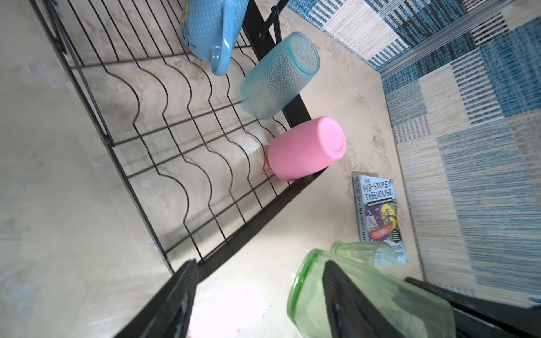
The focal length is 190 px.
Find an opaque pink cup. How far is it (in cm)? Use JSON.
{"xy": [310, 146], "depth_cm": 25.8}
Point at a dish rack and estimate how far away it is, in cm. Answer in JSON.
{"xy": [184, 142], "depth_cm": 26.1}
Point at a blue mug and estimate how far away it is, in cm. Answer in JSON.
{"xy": [213, 19], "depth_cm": 24.4}
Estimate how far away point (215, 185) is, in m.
0.276
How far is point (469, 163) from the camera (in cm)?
54.8
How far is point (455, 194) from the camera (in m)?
0.565
